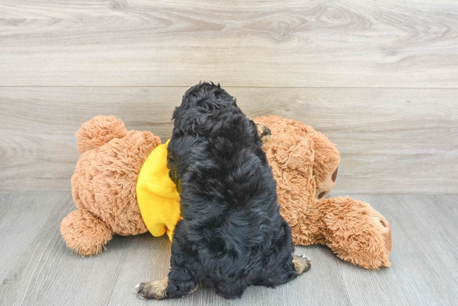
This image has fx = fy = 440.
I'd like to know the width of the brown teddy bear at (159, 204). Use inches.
8.7 inches
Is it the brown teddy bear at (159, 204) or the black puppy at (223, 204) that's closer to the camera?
the black puppy
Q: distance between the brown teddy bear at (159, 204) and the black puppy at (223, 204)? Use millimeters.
136 millimeters
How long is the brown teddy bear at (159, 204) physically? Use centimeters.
47.8 centimeters
